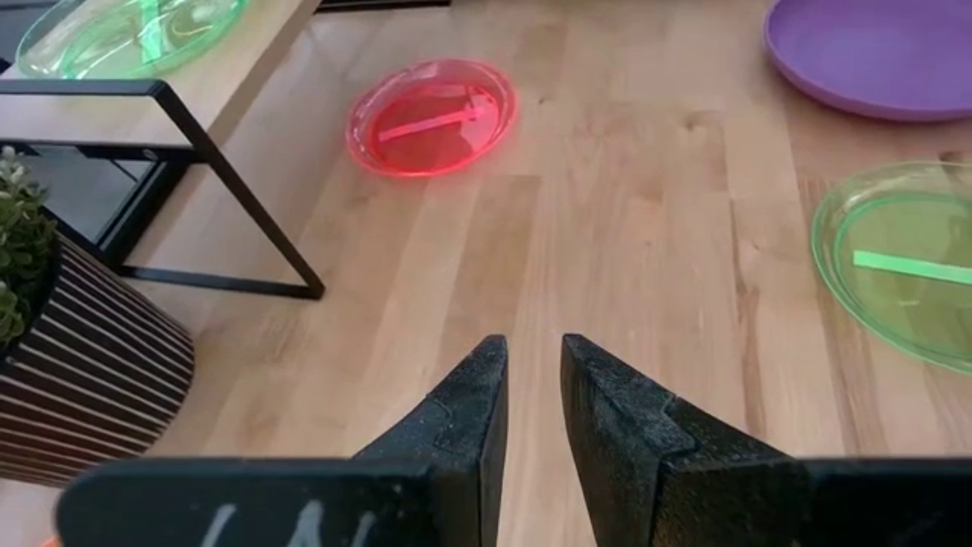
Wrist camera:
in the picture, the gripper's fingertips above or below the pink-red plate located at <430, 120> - Below.
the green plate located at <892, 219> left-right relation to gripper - Right.
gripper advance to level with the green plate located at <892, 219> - 0.221 m.
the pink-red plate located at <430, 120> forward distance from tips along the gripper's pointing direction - 0.381 m.
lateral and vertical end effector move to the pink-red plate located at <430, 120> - 0.066 m to the left / 0.037 m up.
